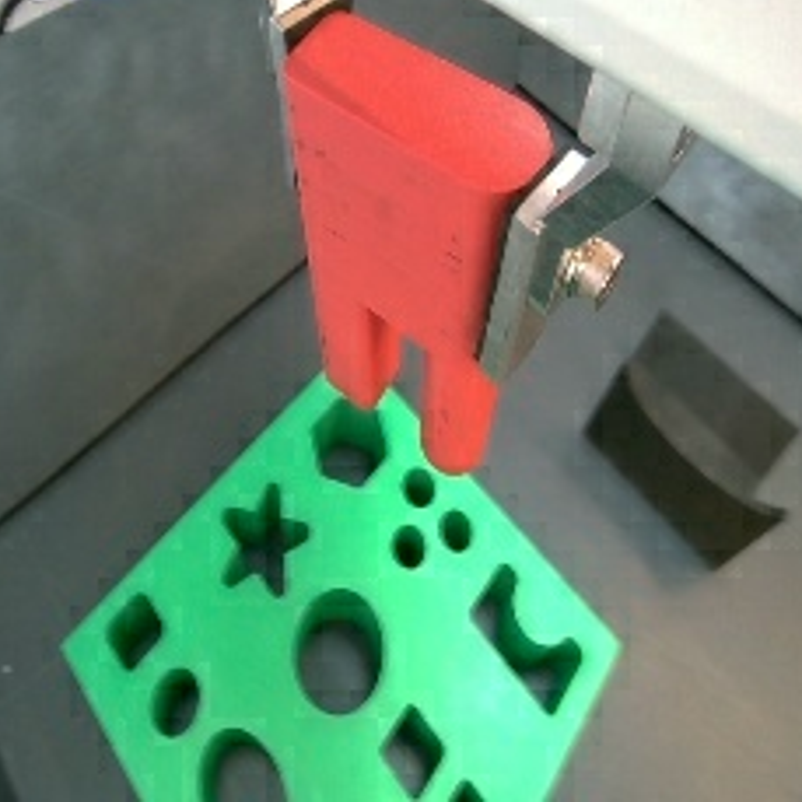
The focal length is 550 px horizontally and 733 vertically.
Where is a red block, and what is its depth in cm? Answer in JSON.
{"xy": [415, 169], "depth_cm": 12.3}
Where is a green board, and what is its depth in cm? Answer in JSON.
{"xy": [478, 677], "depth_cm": 31.6}
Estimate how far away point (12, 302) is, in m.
0.365
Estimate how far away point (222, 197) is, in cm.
43.6
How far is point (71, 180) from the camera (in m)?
0.366
